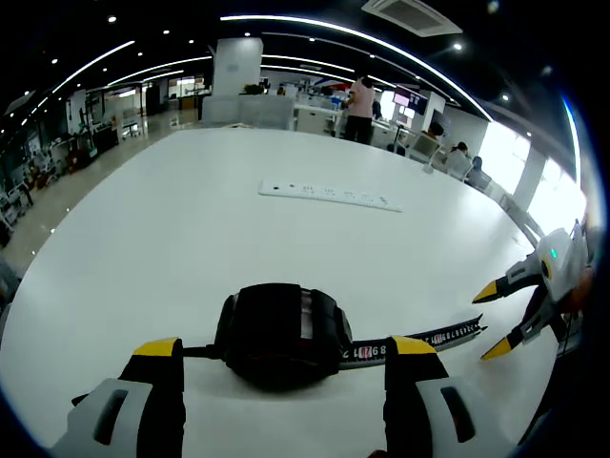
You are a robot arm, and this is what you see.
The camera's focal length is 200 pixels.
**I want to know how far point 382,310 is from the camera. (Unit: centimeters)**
20.5 centimeters

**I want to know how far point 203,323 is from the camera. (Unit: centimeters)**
16.6 centimeters

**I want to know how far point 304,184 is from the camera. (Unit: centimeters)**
40.0 centimeters

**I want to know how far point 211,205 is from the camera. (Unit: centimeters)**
30.3 centimeters

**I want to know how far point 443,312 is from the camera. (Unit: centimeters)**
20.8 centimeters

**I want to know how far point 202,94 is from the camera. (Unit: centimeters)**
389.5 centimeters

